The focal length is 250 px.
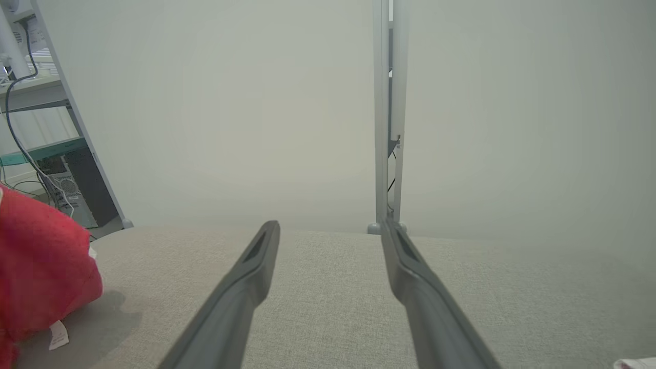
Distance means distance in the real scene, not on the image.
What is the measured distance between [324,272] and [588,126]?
2.203 ft

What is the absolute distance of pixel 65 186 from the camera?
4.591 ft

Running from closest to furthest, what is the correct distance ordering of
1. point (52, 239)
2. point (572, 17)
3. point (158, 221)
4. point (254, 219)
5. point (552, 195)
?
point (52, 239), point (572, 17), point (552, 195), point (254, 219), point (158, 221)

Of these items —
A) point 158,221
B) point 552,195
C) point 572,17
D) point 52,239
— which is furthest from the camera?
point 158,221

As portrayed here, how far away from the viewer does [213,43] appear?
64.2 cm

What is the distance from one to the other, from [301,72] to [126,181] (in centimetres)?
75.4

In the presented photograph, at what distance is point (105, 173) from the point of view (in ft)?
2.952

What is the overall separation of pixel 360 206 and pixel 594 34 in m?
0.632

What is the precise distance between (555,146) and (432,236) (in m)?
0.365

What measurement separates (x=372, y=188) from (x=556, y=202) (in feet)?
1.536

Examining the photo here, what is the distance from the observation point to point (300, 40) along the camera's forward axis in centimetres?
60.3

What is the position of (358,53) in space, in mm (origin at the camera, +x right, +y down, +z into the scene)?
(72, -357, 591)

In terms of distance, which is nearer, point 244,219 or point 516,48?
point 516,48

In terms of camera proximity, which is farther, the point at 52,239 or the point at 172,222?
the point at 172,222

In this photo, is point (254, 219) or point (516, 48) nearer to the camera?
point (516, 48)

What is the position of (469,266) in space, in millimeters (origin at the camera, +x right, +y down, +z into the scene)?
(209, 91, 371)

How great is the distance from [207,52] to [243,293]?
78.0 cm

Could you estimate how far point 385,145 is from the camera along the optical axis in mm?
675

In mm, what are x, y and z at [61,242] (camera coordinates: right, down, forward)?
(-266, 38, 242)

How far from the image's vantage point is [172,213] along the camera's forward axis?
3.014 ft

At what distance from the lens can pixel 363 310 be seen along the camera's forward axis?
0.993 feet

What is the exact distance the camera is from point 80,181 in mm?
1445

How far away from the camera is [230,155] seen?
0.771 m
